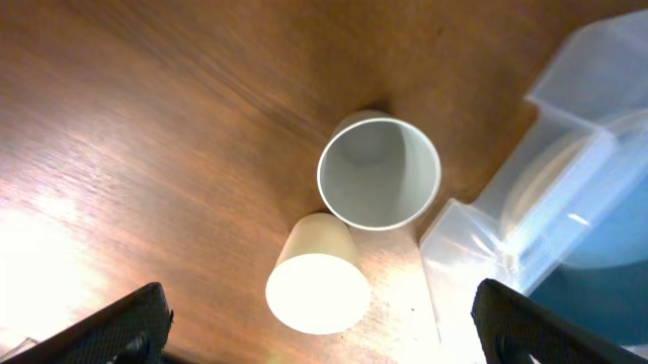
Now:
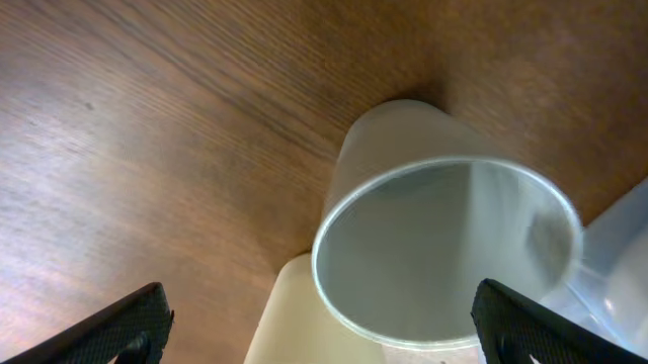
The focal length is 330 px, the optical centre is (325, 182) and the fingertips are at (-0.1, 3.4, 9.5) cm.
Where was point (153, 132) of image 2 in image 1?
[220, 133]
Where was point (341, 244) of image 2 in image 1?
[331, 190]
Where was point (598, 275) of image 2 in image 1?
[492, 219]
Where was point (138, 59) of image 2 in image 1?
[216, 90]
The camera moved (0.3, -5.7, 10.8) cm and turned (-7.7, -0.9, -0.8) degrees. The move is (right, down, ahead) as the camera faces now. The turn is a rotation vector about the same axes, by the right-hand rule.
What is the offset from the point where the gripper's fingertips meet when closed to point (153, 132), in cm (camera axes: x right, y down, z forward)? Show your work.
Match in image 1: (220, 133)
Lens distortion: small
Without the rotation = (220, 133) rotated by (7.7, 0.9, 0.8) degrees = (224, 85)
Parallax in x = 224 - 153 = 71 px
Pixels from centre = 224 - 325 = -101 px
Depth = (focal length * move right - pixels from centre * move ahead) / parallax = (330 * 0.3 - (-101) * 10.8) / 71 = (99 - (-1090.8)) / 71 = 1189.8 / 71 = 16.8 cm
Right of the camera = (x - centre x) * depth / focal length = (153 - 325) * 16.8 / 330 = -8.8 cm
Down from the camera = (y - centre y) * depth / focal length = (132 - 182) * 16.8 / 330 = -2.5 cm
Offset = (right, down, depth) - fingertips = (-8.8, -2.5, 16.8) - (-0.1, 3.4, 9.5) = (-8.7, -5.9, 7.3) cm
Would closing now pinch that exact spot? no
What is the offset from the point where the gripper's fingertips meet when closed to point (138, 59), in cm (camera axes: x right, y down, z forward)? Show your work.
Match in image 1: (216, 90)
Lens distortion: small
Without the rotation = (216, 90) rotated by (7.7, 0.9, 0.8) degrees = (218, 39)
Parallax in x = 218 - 138 = 80 px
Pixels from centre = 218 - 325 = -107 px
Depth = (focal length * move right - pixels from centre * move ahead) / parallax = (330 * 0.3 - (-107) * 10.8) / 80 = (99 - (-1155.6)) / 80 = 1254.6 / 80 = 15.7 cm
Right of the camera ~ -9.0 cm
Down from the camera ~ -6.0 cm
Offset = (right, down, depth) - fingertips = (-9.0, -6.0, 15.7) - (-0.1, 3.4, 9.5) = (-8.9, -9.4, 6.2) cm
Would closing now pinch that exact spot? no
